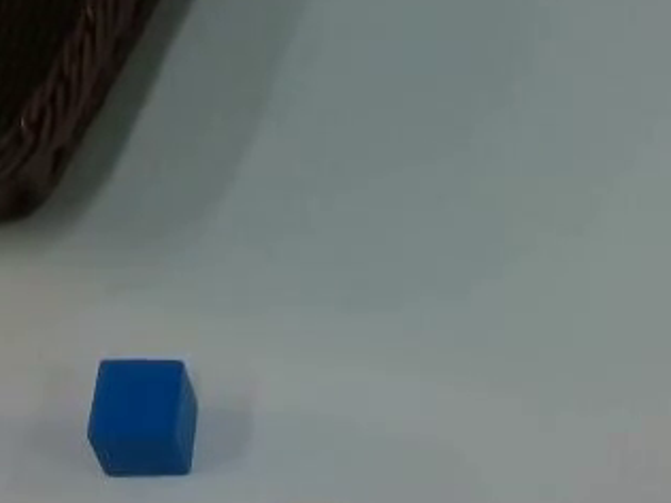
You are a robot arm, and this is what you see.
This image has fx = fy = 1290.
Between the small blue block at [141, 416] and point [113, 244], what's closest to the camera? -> the small blue block at [141, 416]
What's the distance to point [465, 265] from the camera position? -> ~0.50 metres
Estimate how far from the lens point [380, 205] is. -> ~0.53 metres
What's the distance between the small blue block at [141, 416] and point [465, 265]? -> ~0.14 metres
